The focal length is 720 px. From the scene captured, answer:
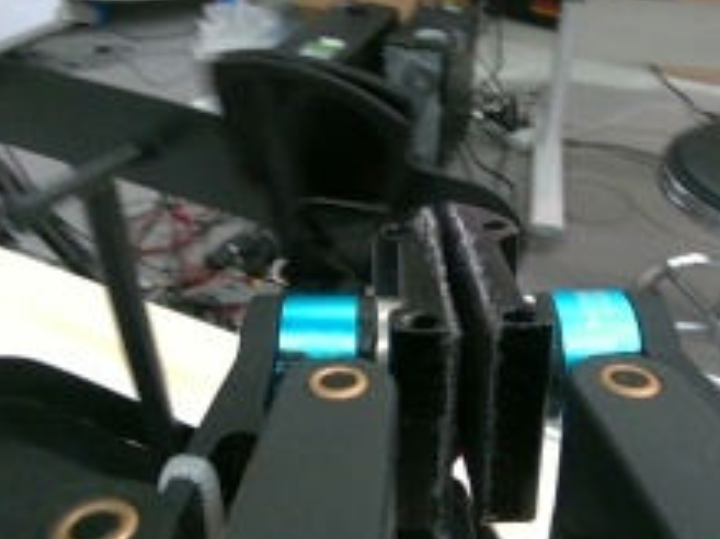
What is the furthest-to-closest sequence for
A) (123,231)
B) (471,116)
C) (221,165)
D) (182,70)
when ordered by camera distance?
(182,70)
(471,116)
(123,231)
(221,165)

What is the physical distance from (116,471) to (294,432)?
271mm

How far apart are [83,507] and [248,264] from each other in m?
1.405

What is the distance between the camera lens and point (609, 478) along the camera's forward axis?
63 millimetres

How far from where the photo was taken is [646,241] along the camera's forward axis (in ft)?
5.103

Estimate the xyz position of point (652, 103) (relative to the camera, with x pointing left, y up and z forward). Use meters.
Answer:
(-0.886, 0.503, 2.133)

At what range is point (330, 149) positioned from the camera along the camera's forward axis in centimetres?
14.0

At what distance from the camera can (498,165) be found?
6.017ft

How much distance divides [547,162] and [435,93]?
32.4 cm

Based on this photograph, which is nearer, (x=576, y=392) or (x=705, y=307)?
(x=576, y=392)

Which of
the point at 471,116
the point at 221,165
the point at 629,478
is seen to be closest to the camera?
the point at 629,478

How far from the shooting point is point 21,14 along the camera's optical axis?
216.3cm

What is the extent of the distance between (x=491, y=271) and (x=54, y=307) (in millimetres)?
378

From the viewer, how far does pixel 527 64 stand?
2373 mm

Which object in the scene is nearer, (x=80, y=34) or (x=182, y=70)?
(x=182, y=70)

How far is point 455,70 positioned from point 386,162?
61.99 inches

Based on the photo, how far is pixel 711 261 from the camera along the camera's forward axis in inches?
50.02

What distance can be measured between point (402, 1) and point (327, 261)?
2329 mm

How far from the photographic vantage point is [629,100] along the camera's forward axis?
214.7 cm

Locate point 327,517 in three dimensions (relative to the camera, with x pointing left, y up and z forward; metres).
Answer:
(0.002, -0.019, 0.054)

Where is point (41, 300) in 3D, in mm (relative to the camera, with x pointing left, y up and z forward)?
(188, -18, 423)

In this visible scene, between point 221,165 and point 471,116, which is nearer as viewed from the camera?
point 221,165

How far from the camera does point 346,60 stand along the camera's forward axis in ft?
4.773
